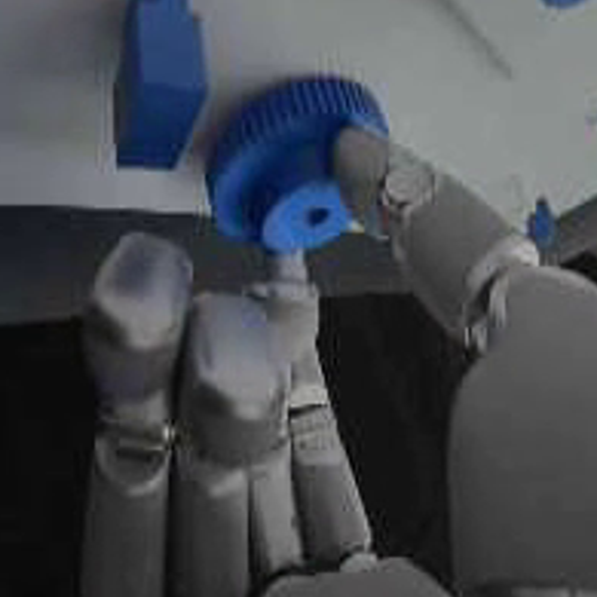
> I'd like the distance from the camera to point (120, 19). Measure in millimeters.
I'd estimate 76 mm.
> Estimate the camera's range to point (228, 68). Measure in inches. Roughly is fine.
Roughly 4 in from the viewpoint.
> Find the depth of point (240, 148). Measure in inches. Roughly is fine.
Close to 4 in.
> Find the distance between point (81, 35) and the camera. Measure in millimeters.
It's about 75 mm away.
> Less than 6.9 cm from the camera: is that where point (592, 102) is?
nope
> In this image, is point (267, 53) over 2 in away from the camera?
yep
